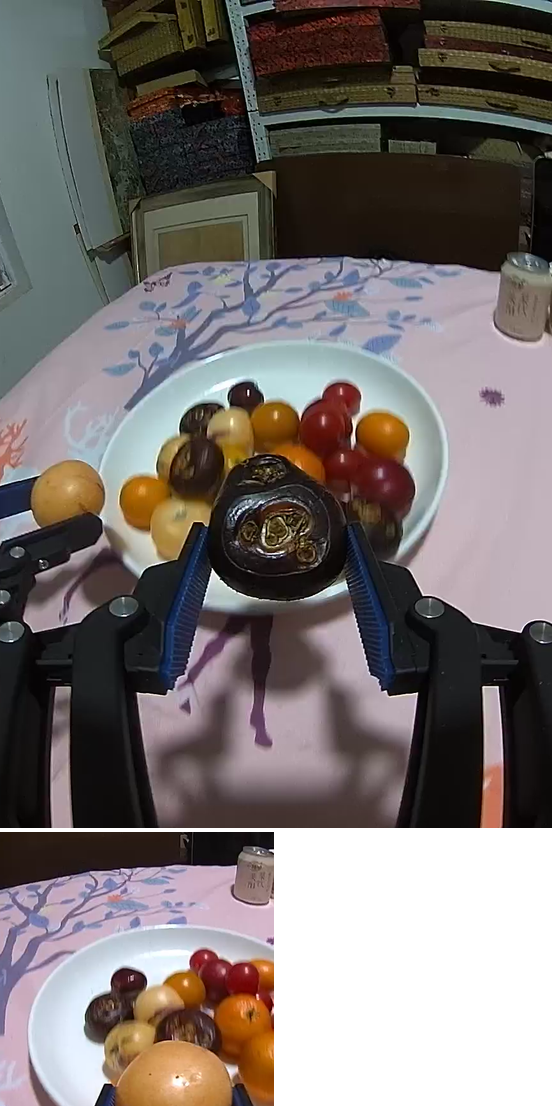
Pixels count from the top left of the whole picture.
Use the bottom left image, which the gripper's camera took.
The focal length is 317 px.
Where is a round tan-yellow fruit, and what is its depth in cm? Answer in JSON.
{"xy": [174, 1094], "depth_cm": 10.1}
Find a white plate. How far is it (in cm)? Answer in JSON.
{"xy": [64, 1031], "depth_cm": 24.6}
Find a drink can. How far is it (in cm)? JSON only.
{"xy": [254, 874], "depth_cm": 46.3}
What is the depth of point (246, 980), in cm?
24.4
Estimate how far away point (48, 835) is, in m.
1.036
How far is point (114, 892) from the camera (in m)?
0.492
